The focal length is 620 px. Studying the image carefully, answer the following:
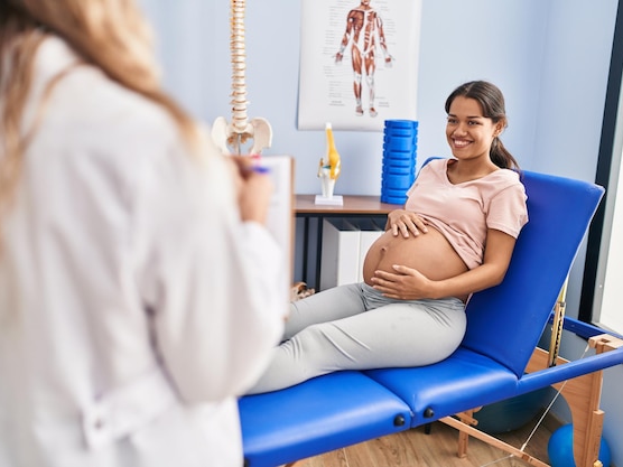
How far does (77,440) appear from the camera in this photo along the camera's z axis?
0.75 meters

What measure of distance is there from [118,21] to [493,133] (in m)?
1.37

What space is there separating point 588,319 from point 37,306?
2226mm

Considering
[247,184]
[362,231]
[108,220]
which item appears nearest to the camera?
[108,220]

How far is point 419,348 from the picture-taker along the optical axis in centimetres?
159

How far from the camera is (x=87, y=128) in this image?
0.62 metres

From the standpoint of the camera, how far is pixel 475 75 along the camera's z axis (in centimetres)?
282

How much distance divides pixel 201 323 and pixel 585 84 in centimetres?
228

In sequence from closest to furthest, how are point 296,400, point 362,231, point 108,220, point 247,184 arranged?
1. point 108,220
2. point 247,184
3. point 296,400
4. point 362,231

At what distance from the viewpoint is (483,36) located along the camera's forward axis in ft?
9.14

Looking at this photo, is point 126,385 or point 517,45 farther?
point 517,45

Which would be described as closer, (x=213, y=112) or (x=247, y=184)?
(x=247, y=184)

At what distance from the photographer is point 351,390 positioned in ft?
4.74

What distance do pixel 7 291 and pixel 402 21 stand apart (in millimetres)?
2346

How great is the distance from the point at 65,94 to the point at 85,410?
36 cm

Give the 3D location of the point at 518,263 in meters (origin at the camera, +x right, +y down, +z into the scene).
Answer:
(0.58, 0.08, 1.71)

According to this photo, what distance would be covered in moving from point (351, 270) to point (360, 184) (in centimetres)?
50

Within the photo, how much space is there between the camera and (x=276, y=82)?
2.64m

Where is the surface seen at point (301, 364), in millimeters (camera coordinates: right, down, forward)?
(-22, 311, 1471)

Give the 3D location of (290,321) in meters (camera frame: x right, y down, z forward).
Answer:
(-0.06, 0.24, 1.71)

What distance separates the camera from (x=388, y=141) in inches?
100

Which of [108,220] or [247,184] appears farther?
[247,184]

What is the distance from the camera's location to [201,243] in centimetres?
66
